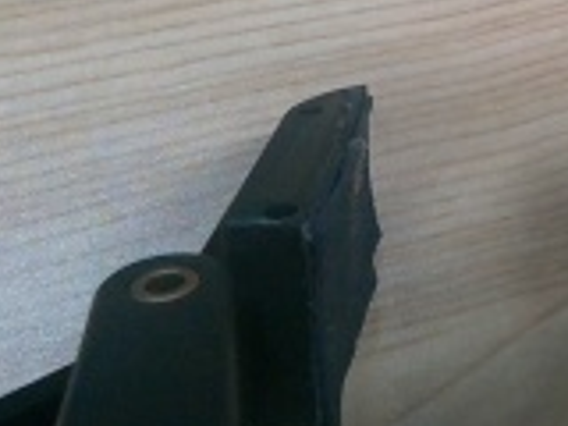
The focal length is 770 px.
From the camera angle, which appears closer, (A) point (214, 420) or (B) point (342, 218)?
(A) point (214, 420)

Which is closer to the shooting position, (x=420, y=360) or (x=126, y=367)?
(x=126, y=367)

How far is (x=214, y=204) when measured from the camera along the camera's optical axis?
113 mm

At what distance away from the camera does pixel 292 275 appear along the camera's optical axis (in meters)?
0.072

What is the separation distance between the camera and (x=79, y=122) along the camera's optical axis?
12.0 centimetres

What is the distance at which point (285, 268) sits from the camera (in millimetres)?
72

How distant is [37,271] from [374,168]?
0.154ft

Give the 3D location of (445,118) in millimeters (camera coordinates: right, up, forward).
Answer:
(25, 14, 117)

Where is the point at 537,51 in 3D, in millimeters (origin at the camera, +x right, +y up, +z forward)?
(42, 27, 121)

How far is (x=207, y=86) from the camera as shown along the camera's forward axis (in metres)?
0.121

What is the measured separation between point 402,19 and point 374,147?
0.080 feet

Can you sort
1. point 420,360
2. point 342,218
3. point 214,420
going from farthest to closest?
point 420,360
point 342,218
point 214,420

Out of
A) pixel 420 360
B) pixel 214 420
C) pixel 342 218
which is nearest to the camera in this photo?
pixel 214 420

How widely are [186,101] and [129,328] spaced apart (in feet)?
0.194

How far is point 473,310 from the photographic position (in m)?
0.104

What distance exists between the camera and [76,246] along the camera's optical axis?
112 millimetres

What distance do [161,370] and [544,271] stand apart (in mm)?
63

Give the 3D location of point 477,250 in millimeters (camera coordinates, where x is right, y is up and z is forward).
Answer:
(27, -5, 108)

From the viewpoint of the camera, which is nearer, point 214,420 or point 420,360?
point 214,420

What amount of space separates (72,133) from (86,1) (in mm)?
24

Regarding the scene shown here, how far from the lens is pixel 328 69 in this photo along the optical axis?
0.399 feet

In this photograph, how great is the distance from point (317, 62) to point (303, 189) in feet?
0.169

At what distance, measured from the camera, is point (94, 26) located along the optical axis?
0.127m
